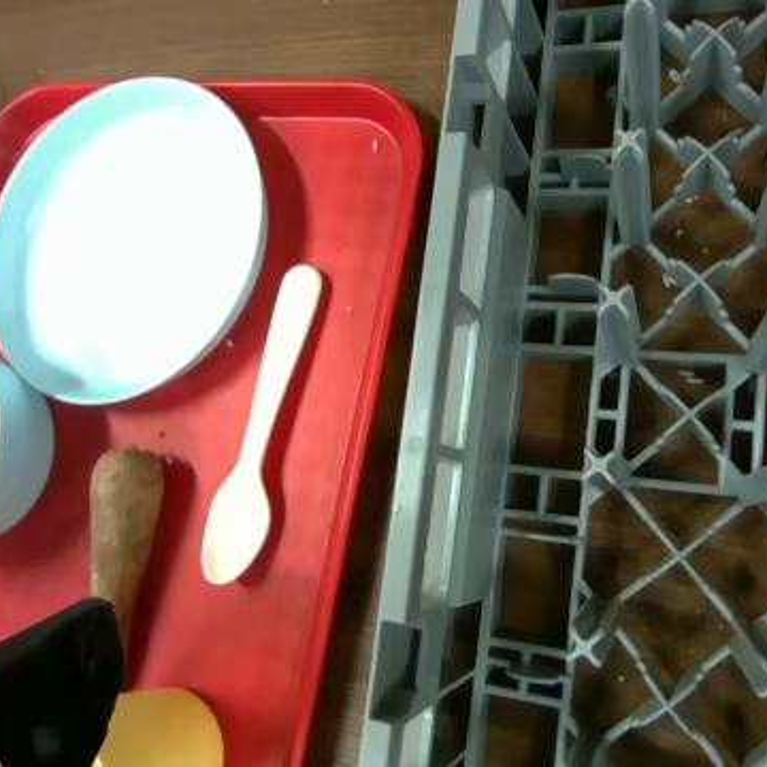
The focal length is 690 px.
end effector tip to the white spoon at (239, 508) distance - 25.9 cm
